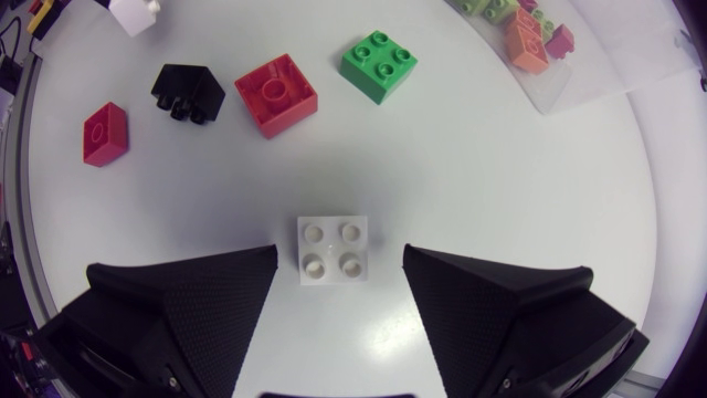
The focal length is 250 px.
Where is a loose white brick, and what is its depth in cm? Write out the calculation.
Position in the image: (333, 249)
Endpoints: (298, 250), (367, 250)
Apparent size = 367 − 298 = 69 px
True size ≈ 3.1 cm
Depth = focal length × true size ÷ apparent size = 250 × 3.1 ÷ 69 = 11.2 cm
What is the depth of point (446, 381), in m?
0.06
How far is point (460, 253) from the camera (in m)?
0.14
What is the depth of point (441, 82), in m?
0.15
